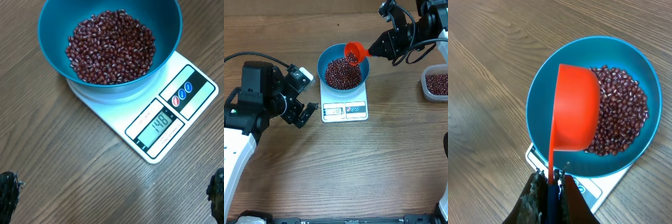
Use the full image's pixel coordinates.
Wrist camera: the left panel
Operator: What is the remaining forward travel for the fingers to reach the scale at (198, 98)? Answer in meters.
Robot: 0.198 meters.
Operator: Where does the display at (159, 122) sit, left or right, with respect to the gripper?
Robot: Right, that's it.
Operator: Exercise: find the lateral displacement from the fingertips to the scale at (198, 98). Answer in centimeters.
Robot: Estimate: 11.7 centimeters right.
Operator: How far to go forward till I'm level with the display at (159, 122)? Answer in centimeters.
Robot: About 17.4 centimeters along the axis.
